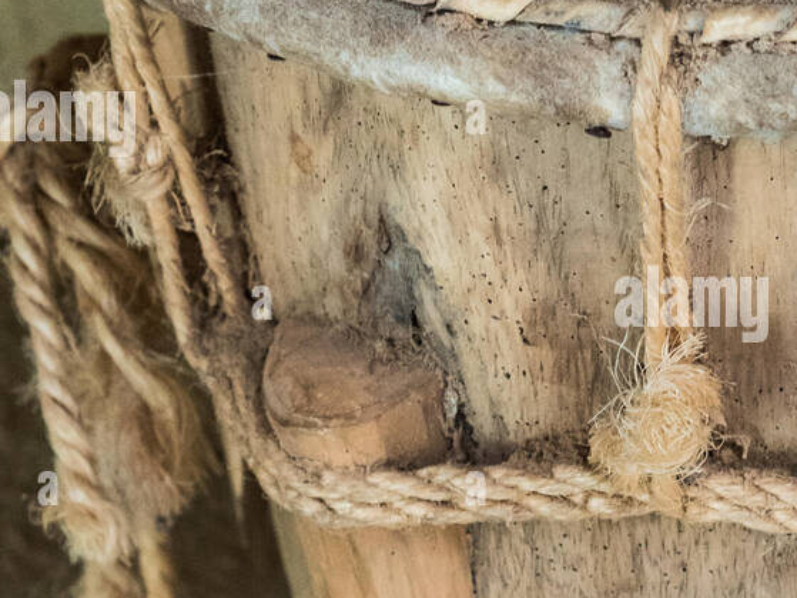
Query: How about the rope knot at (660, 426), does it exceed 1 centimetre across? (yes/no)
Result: yes
